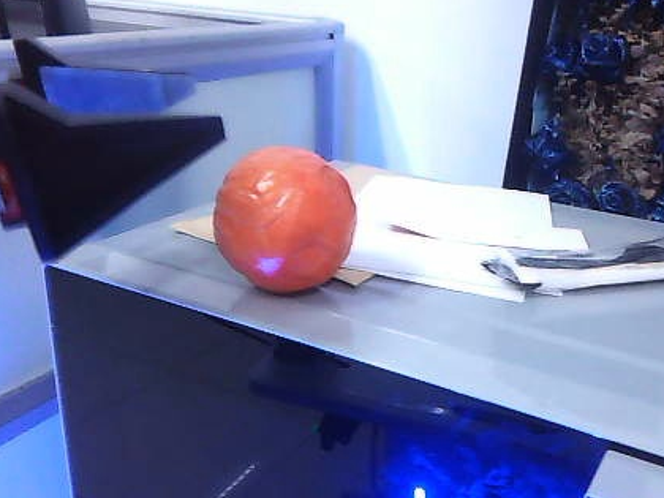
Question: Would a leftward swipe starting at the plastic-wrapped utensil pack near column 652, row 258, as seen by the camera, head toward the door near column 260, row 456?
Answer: Yes.

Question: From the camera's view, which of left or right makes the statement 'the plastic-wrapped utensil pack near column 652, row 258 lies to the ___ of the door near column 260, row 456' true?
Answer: Right.

